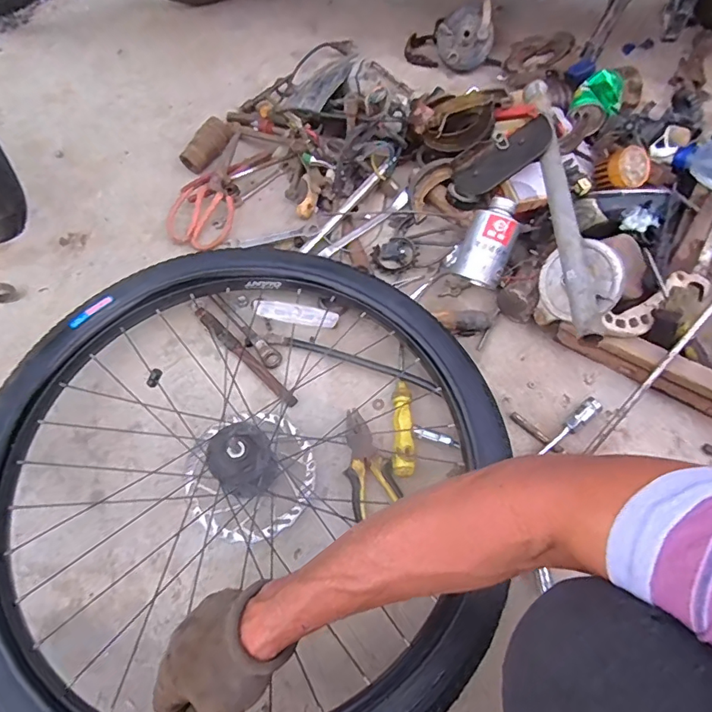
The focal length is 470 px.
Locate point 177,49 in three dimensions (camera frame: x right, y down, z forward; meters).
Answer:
(-0.345, -0.593, 0.917)

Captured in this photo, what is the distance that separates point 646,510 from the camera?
0.736ft

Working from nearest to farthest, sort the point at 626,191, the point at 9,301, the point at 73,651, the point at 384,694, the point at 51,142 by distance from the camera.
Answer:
the point at 384,694 → the point at 73,651 → the point at 626,191 → the point at 9,301 → the point at 51,142

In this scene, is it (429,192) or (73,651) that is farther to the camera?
(429,192)

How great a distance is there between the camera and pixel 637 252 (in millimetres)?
613

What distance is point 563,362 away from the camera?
0.633 meters

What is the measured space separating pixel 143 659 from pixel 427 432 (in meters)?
0.413

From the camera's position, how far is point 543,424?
603 millimetres

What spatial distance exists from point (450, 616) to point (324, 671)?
187mm

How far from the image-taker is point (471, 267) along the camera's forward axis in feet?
2.075

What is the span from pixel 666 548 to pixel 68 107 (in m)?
1.045

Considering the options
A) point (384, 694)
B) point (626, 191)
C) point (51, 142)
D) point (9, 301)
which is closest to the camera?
point (384, 694)

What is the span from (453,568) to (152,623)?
40.7 centimetres

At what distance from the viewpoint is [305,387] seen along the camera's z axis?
2.072 ft

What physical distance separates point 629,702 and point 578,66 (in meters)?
0.810

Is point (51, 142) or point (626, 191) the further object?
point (51, 142)

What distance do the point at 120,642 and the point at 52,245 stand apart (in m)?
0.561

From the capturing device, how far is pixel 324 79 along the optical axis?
2.406ft

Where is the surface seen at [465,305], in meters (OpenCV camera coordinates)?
(0.158, -0.073, 0.682)

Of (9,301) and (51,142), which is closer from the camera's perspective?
(9,301)

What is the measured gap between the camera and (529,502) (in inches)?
11.08

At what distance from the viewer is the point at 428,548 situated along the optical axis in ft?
1.031

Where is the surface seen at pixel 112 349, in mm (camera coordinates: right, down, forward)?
(-316, -9, 615)
